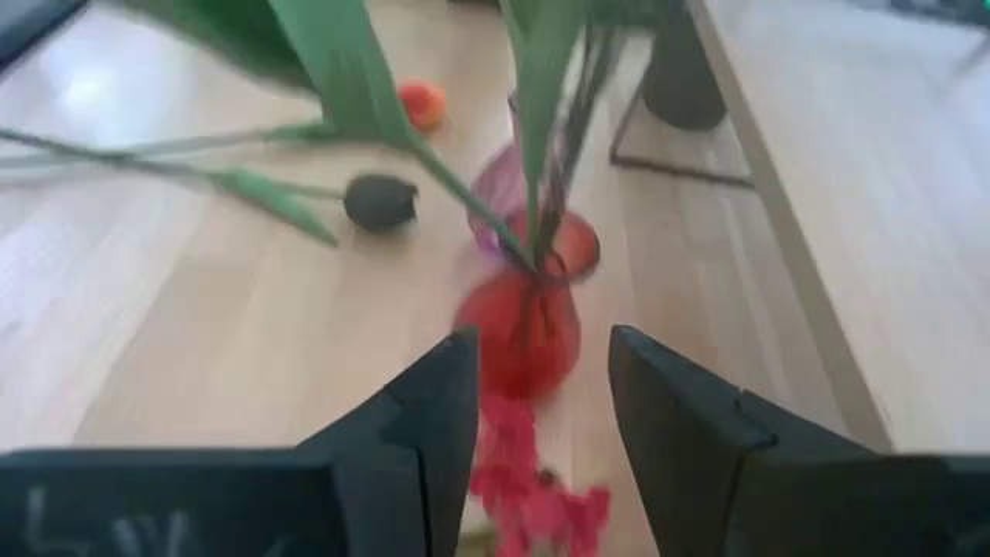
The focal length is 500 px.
The black tulip seen at (379, 195) — how wide is it in reality?
=> Roughly 0.043 metres.
what is distance of the black tulip seen at (379, 195) to the camera
=> The camera is 0.308 metres from the black tulip seen at (379, 195).
